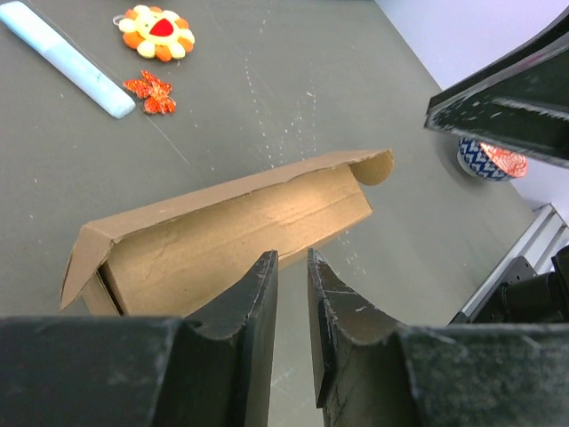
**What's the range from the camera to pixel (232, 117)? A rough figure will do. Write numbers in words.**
Thirty-five centimetres

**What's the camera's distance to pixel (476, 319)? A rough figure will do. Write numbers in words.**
Thirty-eight centimetres

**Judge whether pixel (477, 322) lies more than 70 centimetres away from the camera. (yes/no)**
No

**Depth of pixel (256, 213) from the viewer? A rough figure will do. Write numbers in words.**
Twenty centimetres

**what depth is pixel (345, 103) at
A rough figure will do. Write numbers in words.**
Forty-six centimetres

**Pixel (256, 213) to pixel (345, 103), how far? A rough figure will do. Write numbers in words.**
Thirty-two centimetres

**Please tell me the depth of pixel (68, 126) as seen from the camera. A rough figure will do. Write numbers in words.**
Twenty-seven centimetres

